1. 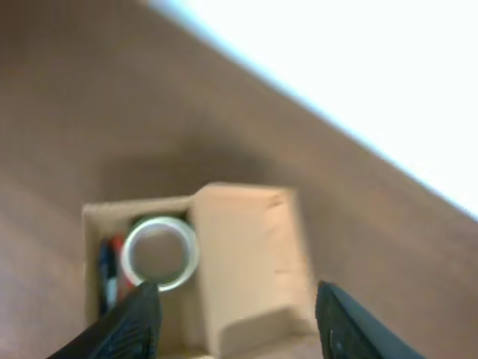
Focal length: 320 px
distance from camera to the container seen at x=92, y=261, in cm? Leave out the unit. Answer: 43.5
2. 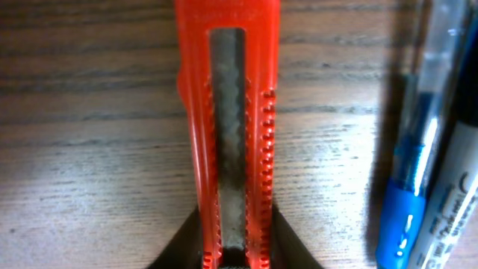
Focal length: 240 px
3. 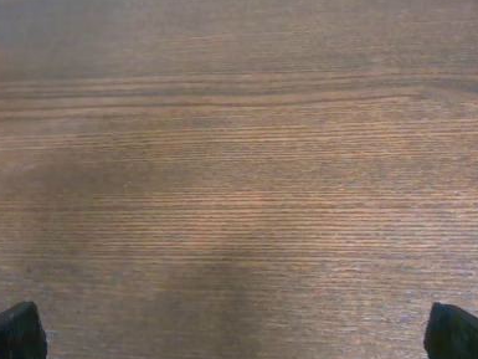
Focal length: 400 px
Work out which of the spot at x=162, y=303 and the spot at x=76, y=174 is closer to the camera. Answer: spot at x=162, y=303
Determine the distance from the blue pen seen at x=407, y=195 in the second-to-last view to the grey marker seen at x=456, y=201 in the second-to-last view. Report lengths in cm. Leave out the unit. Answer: 1.5
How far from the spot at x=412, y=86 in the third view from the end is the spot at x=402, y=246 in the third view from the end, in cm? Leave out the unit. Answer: 27.5
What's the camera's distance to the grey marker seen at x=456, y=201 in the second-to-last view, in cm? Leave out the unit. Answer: 7.8
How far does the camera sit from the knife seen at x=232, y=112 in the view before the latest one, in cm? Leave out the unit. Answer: 7.4
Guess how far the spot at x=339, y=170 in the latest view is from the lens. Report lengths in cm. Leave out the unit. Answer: 22.4
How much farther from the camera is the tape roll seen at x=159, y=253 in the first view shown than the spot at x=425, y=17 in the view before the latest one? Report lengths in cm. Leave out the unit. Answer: 41.3
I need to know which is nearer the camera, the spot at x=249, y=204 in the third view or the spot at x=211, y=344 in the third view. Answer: spot at x=211, y=344 in the third view
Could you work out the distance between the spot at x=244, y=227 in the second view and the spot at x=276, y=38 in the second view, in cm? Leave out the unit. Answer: 6.8
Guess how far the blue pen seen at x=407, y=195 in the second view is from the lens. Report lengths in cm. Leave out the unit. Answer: 7.9
